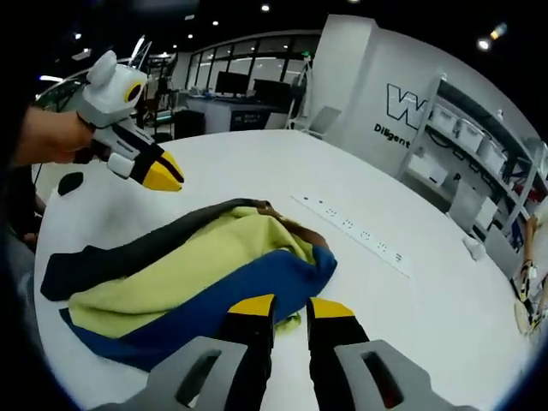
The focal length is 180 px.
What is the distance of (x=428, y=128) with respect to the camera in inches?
59.38

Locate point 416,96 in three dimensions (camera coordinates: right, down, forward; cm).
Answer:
(167.9, -149.7, 146.0)

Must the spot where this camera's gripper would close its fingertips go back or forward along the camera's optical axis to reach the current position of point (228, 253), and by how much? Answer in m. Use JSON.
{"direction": "forward", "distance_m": 0.069}

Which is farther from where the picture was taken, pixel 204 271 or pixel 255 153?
pixel 255 153

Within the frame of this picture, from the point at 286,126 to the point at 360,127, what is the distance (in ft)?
3.353

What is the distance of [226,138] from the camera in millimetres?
588

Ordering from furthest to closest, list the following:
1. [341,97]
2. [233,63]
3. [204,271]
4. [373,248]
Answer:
[233,63] > [341,97] > [373,248] > [204,271]

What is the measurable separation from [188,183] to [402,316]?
0.444 metres

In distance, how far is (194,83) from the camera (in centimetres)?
405.0

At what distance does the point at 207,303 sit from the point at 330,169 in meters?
0.525

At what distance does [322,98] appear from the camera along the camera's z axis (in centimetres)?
196.9

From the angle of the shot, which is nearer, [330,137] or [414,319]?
[414,319]

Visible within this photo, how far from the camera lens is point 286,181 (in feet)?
1.389

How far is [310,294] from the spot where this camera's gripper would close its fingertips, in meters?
0.069

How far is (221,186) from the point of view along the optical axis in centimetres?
34.4

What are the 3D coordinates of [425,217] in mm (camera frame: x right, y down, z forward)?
(498, 14, 495)

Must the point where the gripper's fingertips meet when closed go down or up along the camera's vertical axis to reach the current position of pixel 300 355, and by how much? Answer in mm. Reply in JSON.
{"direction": "down", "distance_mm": 89}

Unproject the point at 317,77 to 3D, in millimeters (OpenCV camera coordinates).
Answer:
(435, -1809, 1869)

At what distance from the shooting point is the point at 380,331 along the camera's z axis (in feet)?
0.567

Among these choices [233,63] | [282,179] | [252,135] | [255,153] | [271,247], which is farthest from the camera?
[233,63]

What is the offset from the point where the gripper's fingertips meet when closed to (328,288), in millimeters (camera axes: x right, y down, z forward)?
(46, 41, 90)

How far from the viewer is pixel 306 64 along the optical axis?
1.783 meters

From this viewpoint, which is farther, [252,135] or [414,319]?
[252,135]

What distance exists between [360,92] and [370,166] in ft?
6.249

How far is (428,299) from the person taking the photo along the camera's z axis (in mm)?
222

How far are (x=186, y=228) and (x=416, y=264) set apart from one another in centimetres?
41.9

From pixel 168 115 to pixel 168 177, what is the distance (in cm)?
428.4
